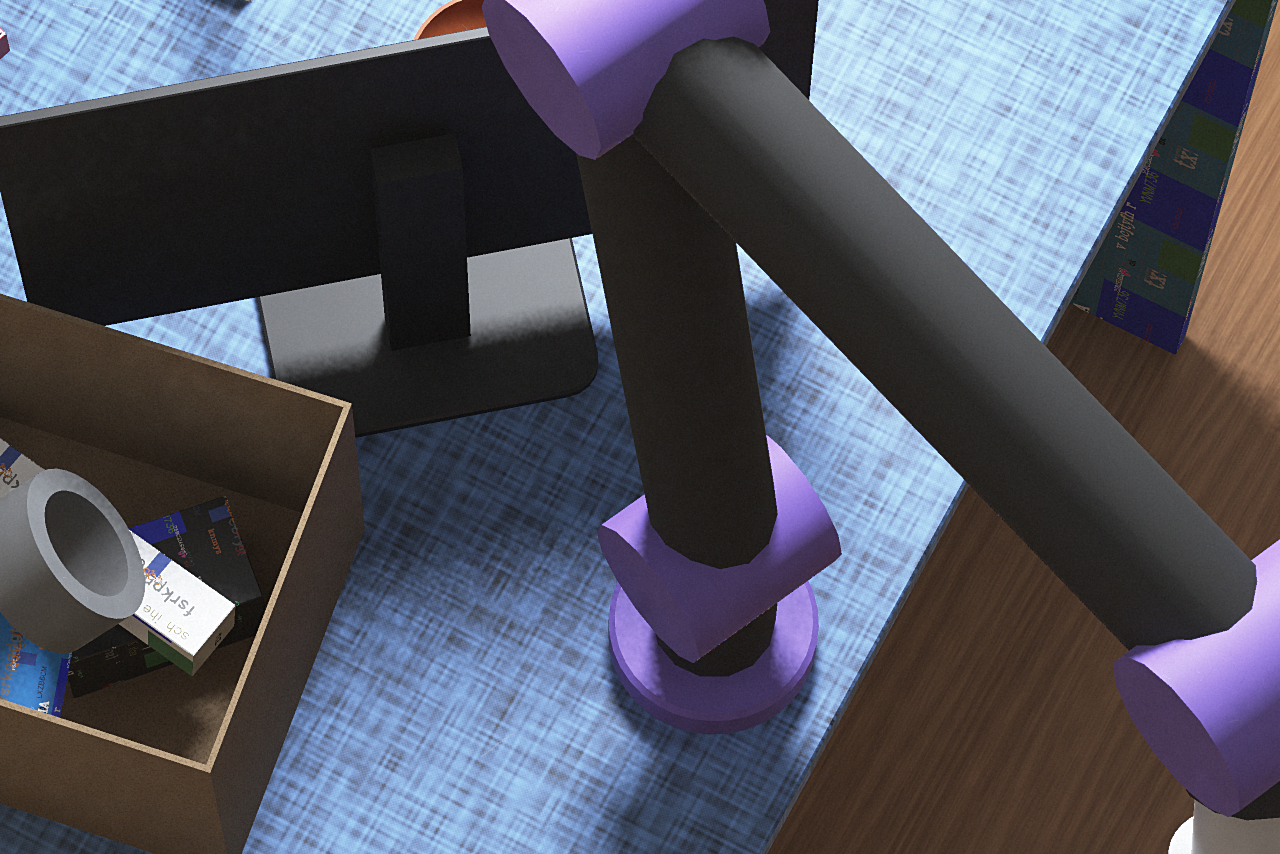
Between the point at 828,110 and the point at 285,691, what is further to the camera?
the point at 828,110

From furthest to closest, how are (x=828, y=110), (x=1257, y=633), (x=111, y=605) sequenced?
(x=828, y=110)
(x=111, y=605)
(x=1257, y=633)

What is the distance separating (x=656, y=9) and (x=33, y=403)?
85.3 centimetres

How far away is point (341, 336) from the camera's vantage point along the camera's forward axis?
11.577ft

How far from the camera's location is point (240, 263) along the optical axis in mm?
3407

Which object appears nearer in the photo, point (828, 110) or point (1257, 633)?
point (1257, 633)

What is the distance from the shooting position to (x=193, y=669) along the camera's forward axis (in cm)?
335.6

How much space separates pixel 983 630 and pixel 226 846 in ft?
3.758

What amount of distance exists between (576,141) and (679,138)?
64 millimetres

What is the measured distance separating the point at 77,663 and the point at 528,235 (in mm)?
415

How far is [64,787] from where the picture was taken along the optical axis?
3325mm

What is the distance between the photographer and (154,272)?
3.391 metres

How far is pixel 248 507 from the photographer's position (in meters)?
3.488

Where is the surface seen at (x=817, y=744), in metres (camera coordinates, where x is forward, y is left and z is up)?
(3.432, -0.118, -0.211)

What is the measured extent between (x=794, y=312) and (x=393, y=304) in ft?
0.942

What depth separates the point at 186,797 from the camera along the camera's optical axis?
128.14 inches

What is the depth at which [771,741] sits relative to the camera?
3.433 metres

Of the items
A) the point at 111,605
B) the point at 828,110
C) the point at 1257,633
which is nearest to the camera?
the point at 1257,633

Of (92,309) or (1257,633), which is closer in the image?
(1257,633)

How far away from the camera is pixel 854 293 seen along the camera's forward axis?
9.069 feet

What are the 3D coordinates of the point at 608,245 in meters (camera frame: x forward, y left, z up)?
(2.938, 0.018, 0.103)

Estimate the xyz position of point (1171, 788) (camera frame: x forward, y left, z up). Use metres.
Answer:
(4.279, -0.439, -0.299)

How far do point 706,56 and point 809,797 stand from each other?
5.237ft
